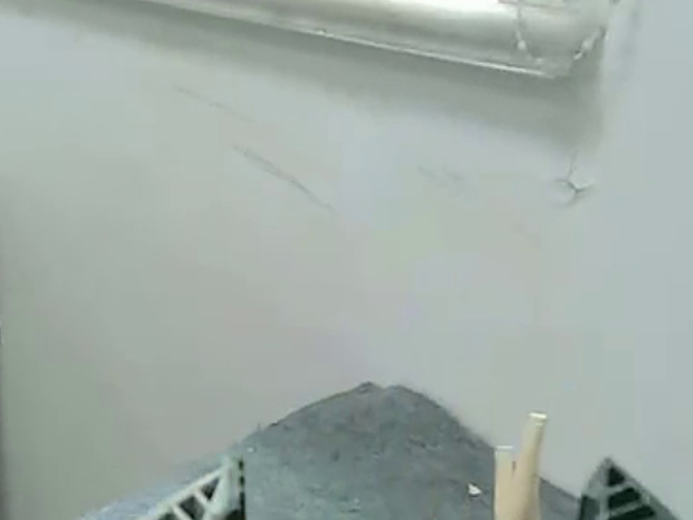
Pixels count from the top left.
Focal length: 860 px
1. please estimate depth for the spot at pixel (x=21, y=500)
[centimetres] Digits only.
112.4
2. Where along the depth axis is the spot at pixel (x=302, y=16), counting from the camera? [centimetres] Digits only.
57.0
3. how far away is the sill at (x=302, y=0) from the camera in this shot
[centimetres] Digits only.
56.7
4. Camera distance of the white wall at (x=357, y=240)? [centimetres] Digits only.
59.9
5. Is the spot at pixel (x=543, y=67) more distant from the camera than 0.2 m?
Yep
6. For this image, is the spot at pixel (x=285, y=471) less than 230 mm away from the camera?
Nope
